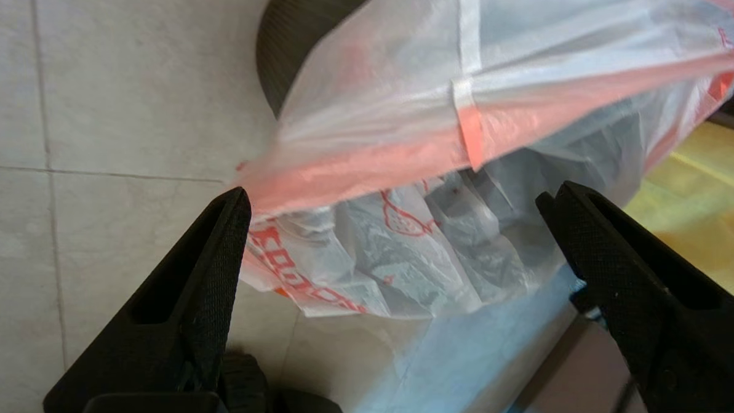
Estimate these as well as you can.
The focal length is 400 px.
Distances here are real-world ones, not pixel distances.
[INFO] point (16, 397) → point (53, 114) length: 39 centimetres.
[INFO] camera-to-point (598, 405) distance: 108 centimetres.
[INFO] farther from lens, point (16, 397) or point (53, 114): Point (16, 397).
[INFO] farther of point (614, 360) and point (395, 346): Point (614, 360).
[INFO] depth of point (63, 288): 46 centimetres.
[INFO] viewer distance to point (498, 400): 120 centimetres.
